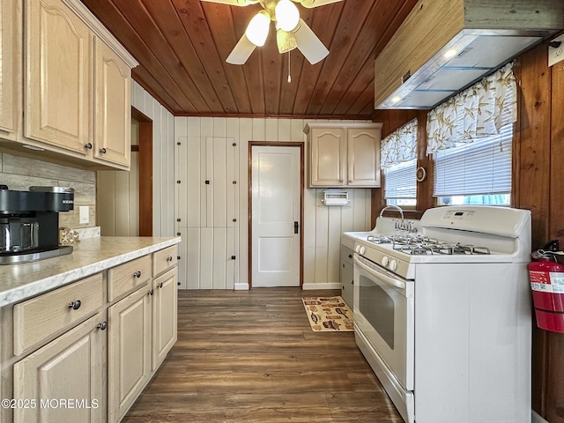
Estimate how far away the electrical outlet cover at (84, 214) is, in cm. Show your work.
Edge pixels: (84, 205), (84, 224)
True size ≈ 13.7 cm
Size in pixels = 224 − 205 = 19 px
Focal length ≈ 250 px
Distance = focal length × true size / size in pixels = 250 × 13.7 / 19 = 180.3 cm
